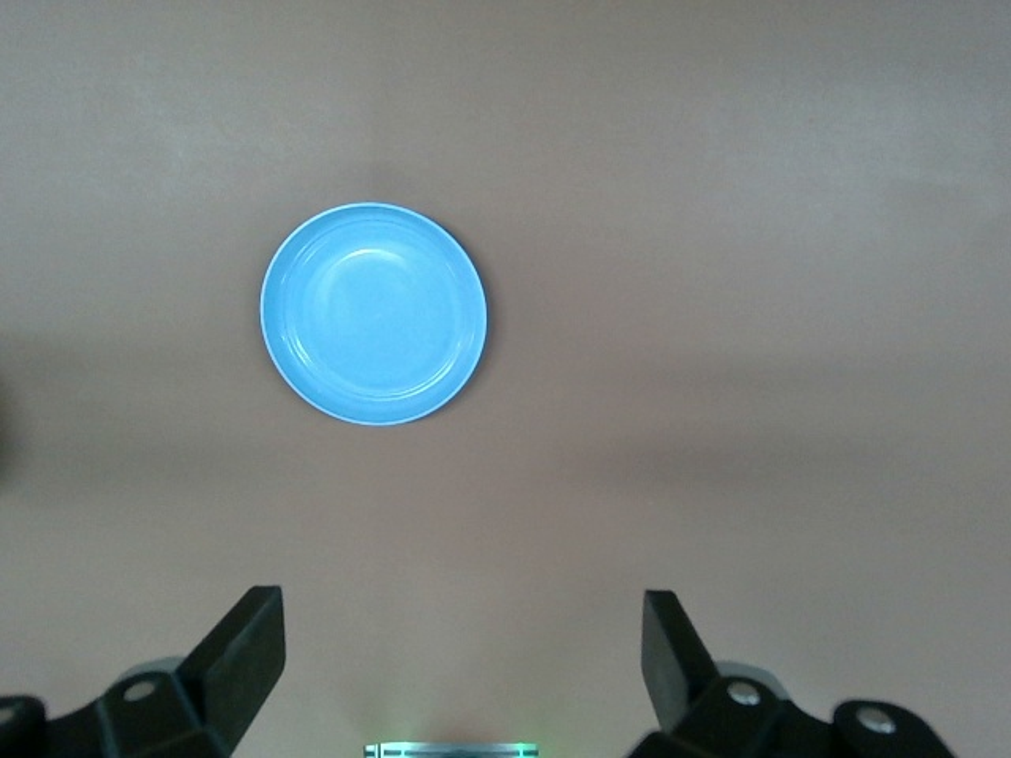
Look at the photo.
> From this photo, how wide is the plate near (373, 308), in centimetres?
19.7 centimeters
